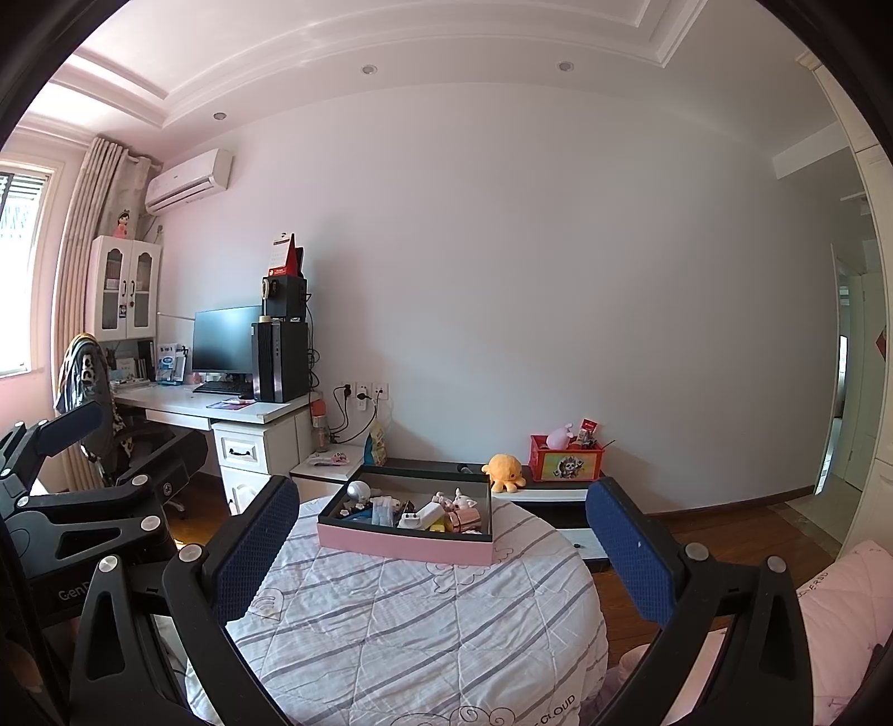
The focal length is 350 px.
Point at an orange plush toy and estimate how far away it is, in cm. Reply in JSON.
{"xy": [504, 471], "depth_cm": 142.3}
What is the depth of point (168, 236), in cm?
180.7
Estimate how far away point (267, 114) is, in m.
1.59
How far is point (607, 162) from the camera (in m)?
1.47
